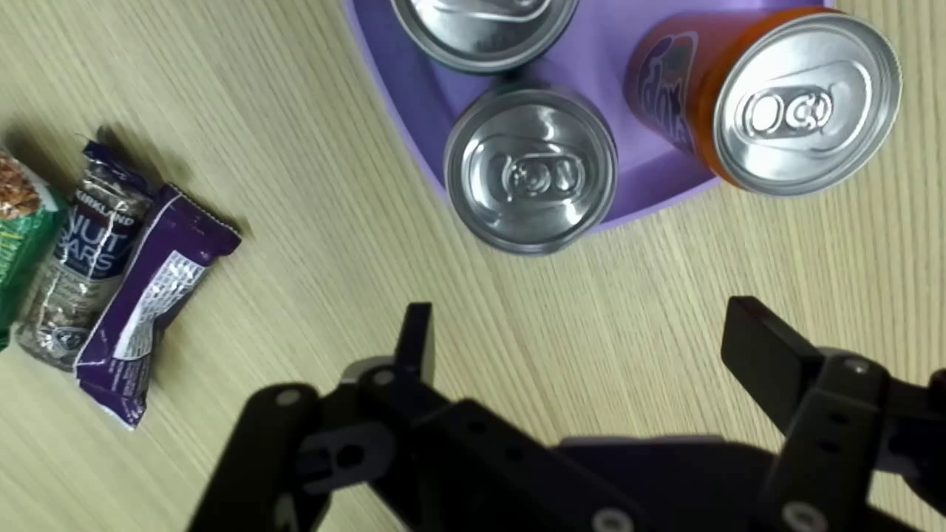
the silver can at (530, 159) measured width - 6 cm
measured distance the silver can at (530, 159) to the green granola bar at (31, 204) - 26 cm
